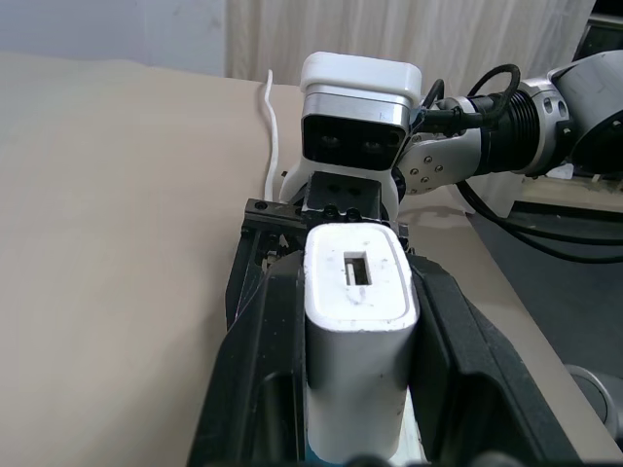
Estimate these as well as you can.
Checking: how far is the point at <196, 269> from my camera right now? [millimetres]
About 231 millimetres
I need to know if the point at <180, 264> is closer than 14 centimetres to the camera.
No
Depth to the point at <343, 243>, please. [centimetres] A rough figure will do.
About 9 centimetres
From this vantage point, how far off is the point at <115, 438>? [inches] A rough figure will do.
About 6 inches
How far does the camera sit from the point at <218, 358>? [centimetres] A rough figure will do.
About 6 centimetres
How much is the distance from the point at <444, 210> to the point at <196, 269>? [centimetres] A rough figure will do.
About 21 centimetres
